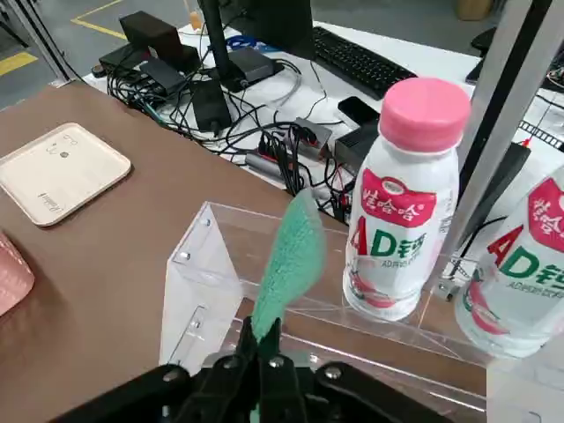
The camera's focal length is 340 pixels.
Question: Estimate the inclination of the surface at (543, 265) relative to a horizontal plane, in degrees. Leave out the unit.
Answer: 88

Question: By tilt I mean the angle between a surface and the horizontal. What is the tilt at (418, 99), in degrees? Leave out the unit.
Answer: 3

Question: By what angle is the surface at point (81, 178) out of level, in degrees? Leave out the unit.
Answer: 1

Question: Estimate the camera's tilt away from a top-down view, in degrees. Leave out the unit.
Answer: 40

